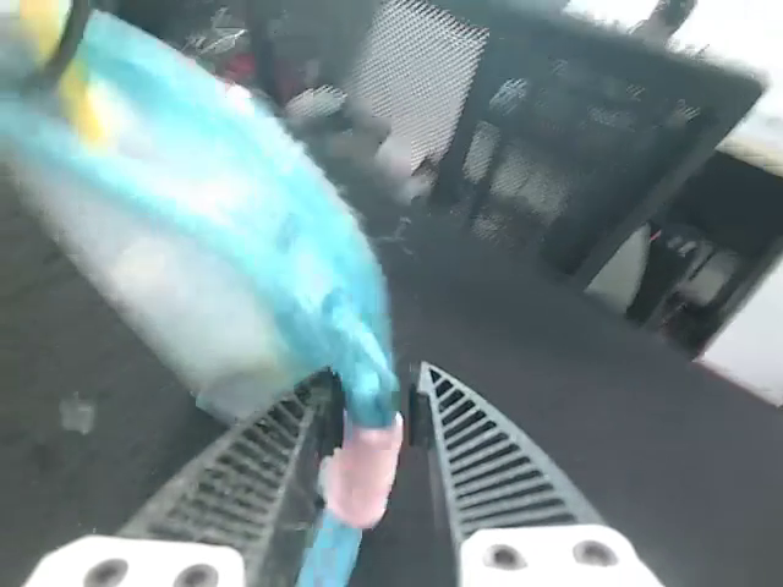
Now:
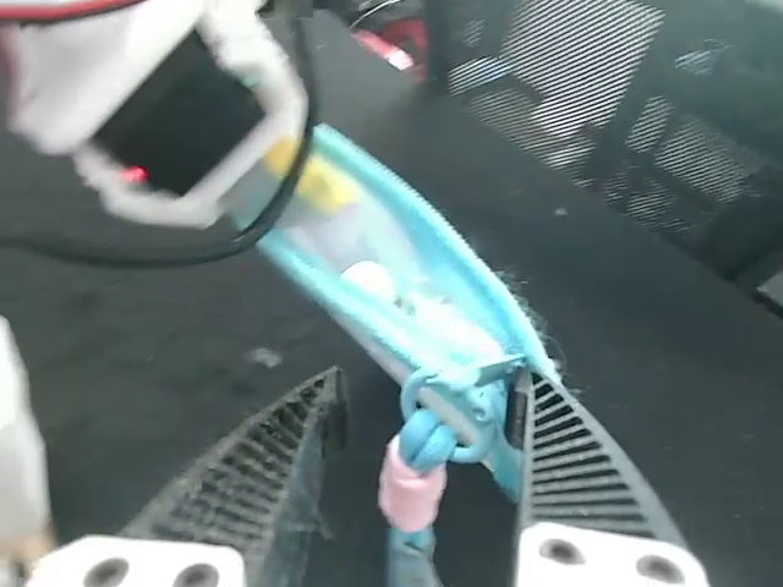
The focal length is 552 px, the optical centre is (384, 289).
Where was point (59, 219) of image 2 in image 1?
out of view
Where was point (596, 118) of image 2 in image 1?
[434, 150]
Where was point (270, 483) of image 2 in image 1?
on the gripper
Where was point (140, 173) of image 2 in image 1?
out of view
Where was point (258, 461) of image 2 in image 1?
on the gripper
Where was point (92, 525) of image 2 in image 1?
out of view
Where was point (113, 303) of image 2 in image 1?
out of view
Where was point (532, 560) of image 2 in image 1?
on the gripper
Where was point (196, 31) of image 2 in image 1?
out of view
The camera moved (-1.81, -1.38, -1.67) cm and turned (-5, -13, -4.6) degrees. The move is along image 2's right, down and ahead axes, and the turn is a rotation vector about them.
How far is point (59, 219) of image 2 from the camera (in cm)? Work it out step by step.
In image 1: out of view, so can't triangulate
Depth: about 37.2 cm
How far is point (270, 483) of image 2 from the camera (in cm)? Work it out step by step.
In image 1: it moves with the camera, so can't triangulate
Depth: about 9.5 cm
